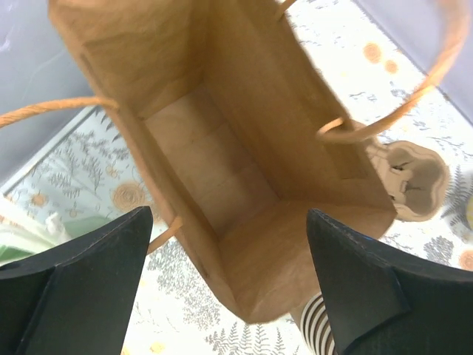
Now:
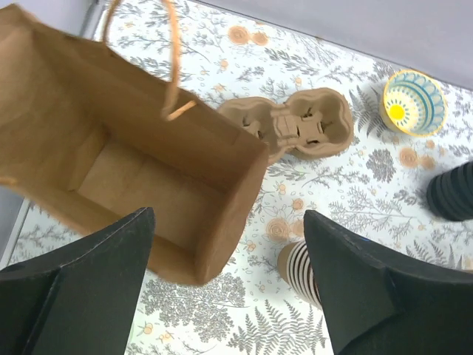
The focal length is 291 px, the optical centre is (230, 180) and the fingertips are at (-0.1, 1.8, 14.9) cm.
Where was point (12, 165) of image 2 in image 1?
[110, 73]
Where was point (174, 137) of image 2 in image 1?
[275, 130]
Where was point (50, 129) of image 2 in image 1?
[159, 54]
